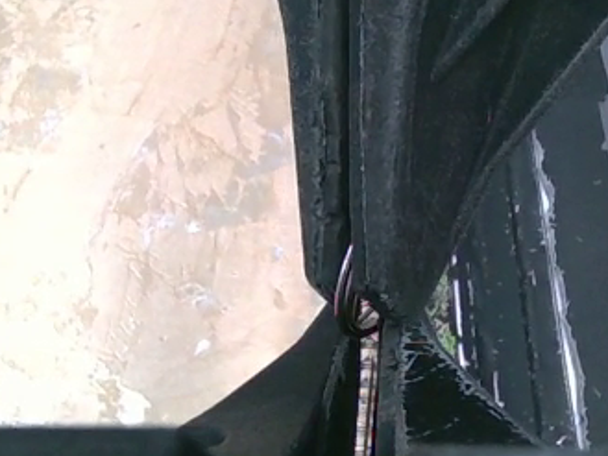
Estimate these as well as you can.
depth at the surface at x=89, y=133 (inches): 19.4
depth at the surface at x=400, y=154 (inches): 3.8
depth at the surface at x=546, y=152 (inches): 18.2
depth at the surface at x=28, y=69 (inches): 20.5
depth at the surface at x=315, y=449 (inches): 2.9
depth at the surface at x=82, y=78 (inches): 20.3
